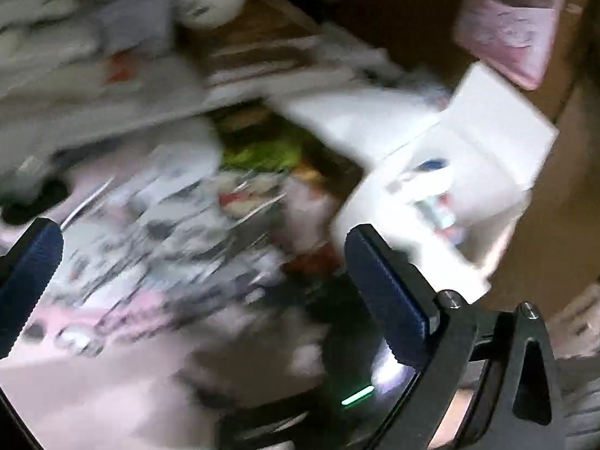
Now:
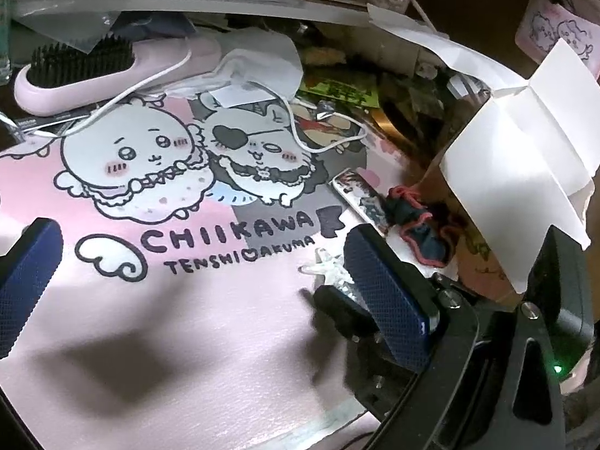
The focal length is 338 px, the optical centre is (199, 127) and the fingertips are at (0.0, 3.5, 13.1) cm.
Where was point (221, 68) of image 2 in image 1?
[148, 166]
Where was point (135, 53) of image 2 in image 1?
[74, 180]
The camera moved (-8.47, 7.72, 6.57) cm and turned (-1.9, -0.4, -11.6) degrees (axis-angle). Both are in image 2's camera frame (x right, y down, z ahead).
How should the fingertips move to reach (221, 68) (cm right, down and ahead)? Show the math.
Match in image 1: (148, 166)
Lens distortion: small
Without the rotation = (148, 166) rotated by (1.9, 0.4, 11.6) degrees = (145, 144)
Parallax in x = 145 - 221 = -76 px
Pixels from centre = 145 - 199 = -54 px
Depth = (focal length * move right - pixels from centre * move ahead) / parallax = (338 * (-8.47) - (-54) * 6.57) / (-76) = (-2862.86 - (-354.78)) / (-76) = -2508.08 / (-76) = 33.0 cm
Right of the camera ≈ 2.1 cm
Down from the camera ≈ -5.9 cm
Offset = (right, down, depth) - fingertips = (2.1, -5.9, 33.0) - (0.0, 3.5, 13.1) = (2.1, -9.4, 19.9) cm
Is that point where the fingertips would close? no
